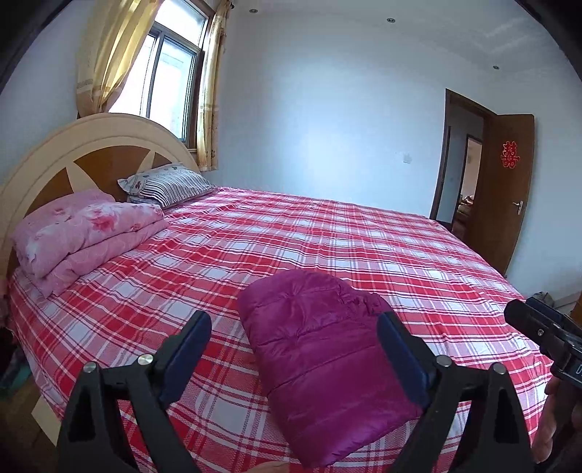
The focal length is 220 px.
How far is the spot at pixel (453, 176) located from the spot at pixel (391, 172) in m? Digits only.
Answer: 2.25
For this image, determine the depth of the spot at pixel (382, 107). Use m. Digits only.
Answer: 1.87
Which object has the greater depth, the spot at pixel (457, 157) or the spot at pixel (428, 140)?
Answer: spot at pixel (457, 157)
What's the spatial distance between the spot at pixel (365, 123) and the spot at pixel (457, 157) in m? Digits only.
Answer: 2.52
What's the camera depth reading for the spot at pixel (378, 366) in m? Digits only.
Answer: 0.24
